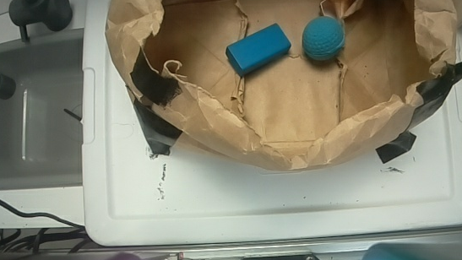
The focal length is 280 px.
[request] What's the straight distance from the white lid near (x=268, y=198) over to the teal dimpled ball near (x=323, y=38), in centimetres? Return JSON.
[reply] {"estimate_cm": 16.3}
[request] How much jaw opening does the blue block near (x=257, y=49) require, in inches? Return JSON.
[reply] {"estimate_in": 1.3}
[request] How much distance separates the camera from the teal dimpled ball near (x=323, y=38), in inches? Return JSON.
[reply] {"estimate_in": 10.1}
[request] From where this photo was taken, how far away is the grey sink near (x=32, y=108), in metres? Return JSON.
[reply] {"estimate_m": 0.299}
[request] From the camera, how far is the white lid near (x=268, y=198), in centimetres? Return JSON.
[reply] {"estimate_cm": 28.0}
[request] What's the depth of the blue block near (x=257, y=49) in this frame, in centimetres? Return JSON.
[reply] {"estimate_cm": 27.4}
